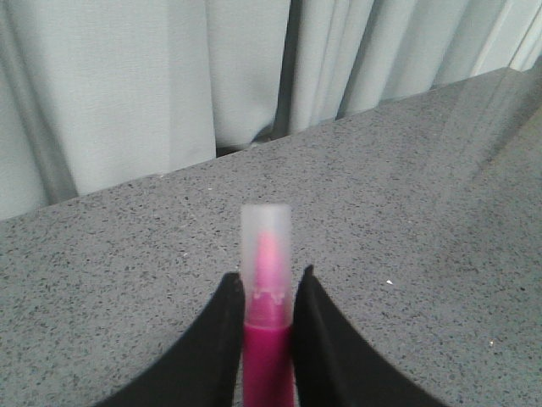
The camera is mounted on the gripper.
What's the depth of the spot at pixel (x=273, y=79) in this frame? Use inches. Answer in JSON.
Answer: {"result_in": 17.0}
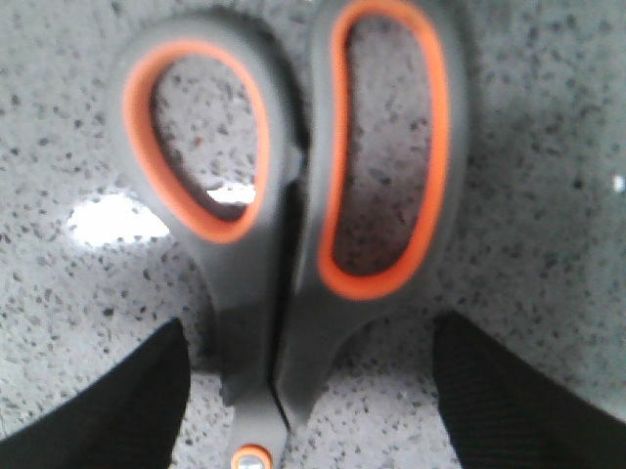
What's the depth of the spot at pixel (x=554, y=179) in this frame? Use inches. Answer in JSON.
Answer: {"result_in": 4.4}
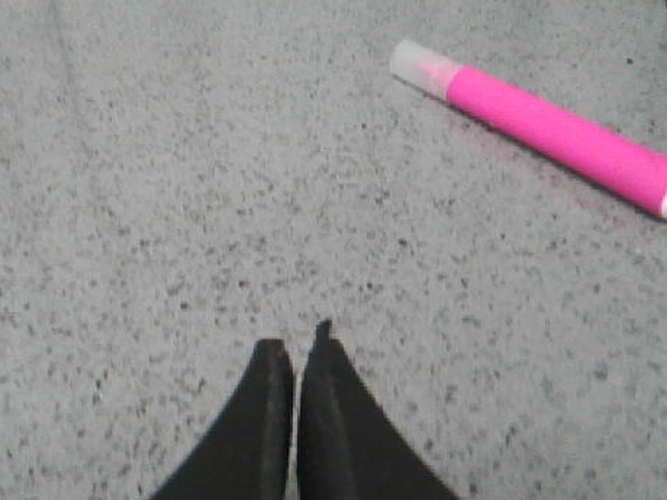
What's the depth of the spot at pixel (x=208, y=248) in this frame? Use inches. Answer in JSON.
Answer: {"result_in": 8.7}
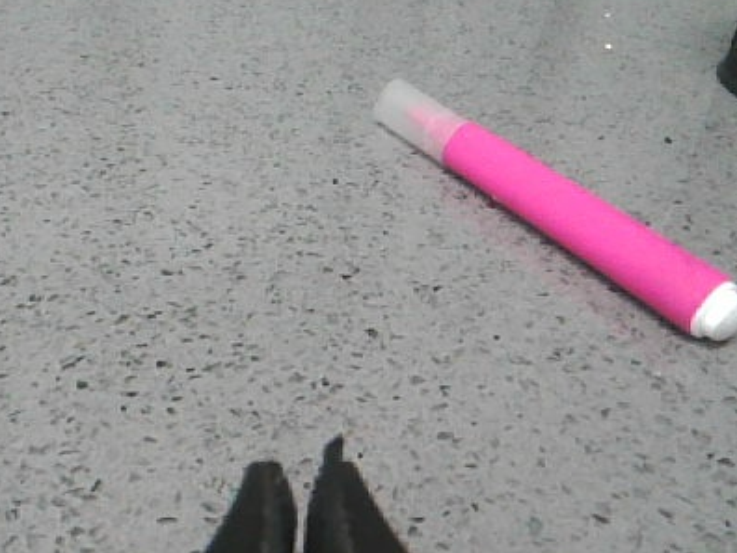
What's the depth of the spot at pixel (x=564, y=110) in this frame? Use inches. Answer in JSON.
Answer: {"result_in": 13.0}
